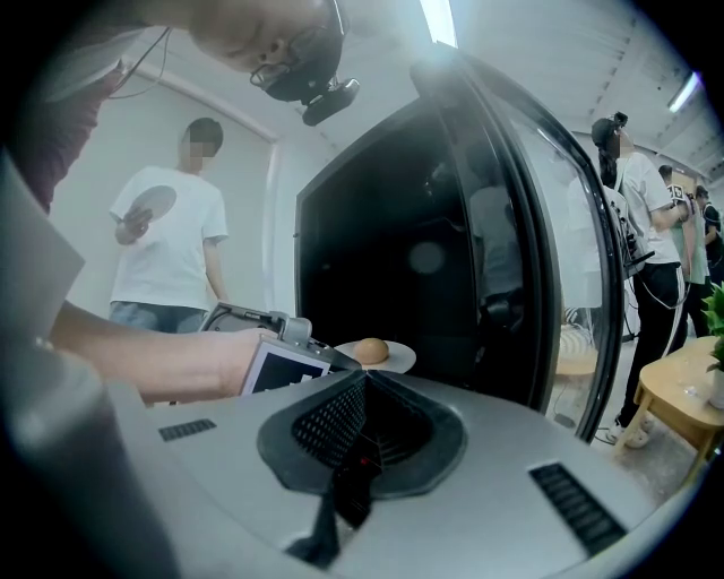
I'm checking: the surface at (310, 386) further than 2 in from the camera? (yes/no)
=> Yes
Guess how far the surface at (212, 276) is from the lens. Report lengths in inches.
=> 22.1 in
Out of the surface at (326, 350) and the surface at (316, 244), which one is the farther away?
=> The surface at (316, 244)
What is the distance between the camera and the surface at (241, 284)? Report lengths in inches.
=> 46.8 in
